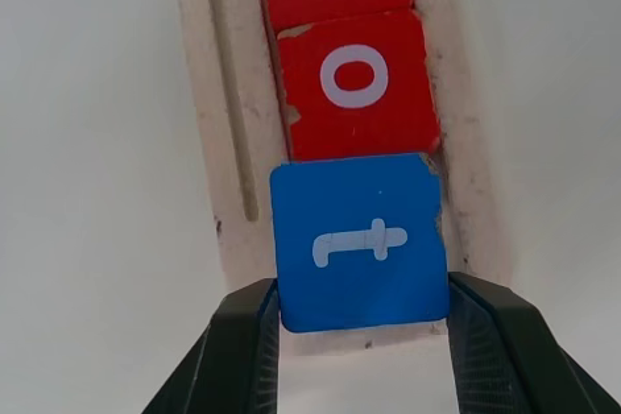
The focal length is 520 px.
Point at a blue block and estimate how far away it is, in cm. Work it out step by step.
Position in the image: (360, 244)
Edge pixels: (352, 158), (366, 326)
Span in the image = √((366 - 352)² + (326 - 158)²) = 169 px
Actual span ≈ 3.1 cm
Distance = focal length × actual span / span in the image = 520 × 3.1 / 169 = 9.5 cm
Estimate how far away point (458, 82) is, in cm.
12.0
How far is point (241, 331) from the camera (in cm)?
7.4
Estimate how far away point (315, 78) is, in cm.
11.1
